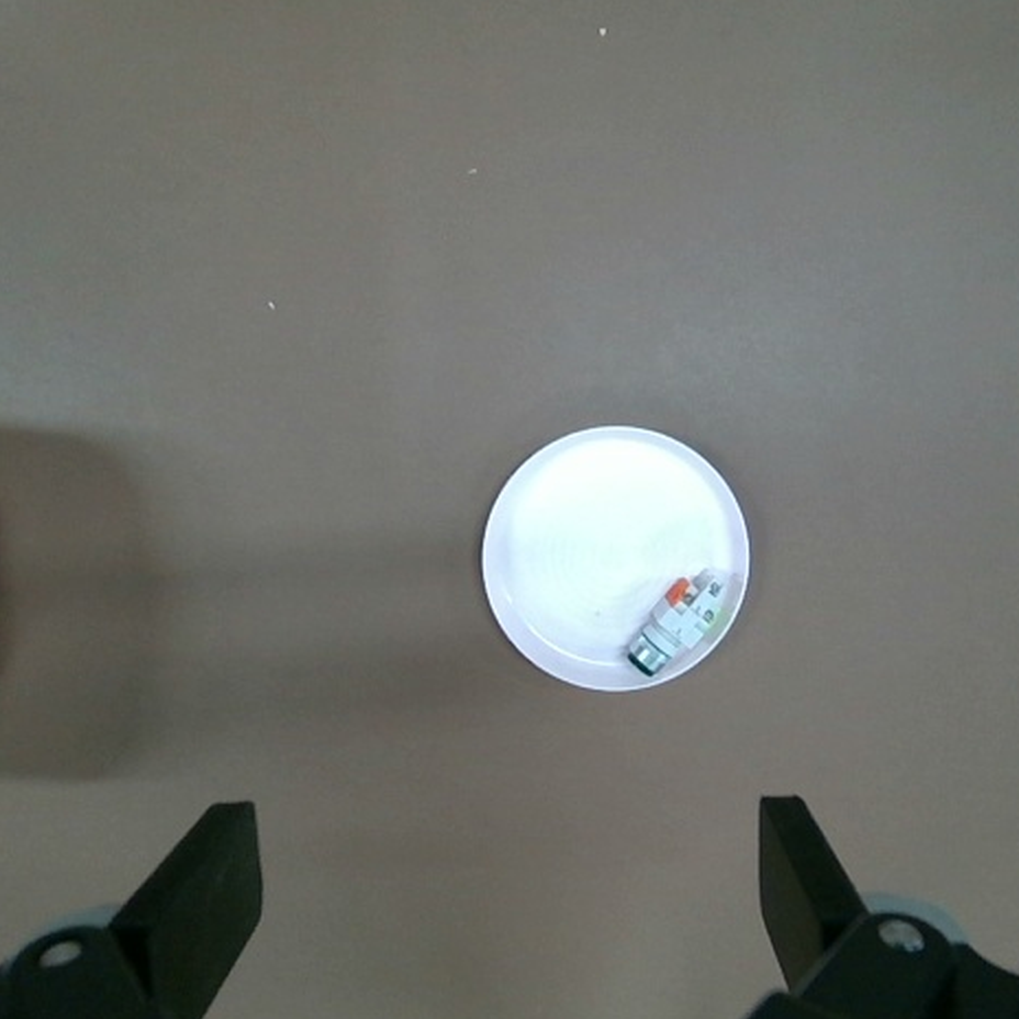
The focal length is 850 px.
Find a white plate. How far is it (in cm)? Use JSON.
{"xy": [572, 547], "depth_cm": 60.3}
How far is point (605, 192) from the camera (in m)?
0.58
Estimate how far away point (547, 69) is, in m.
0.58
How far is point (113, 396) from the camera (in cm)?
59.6
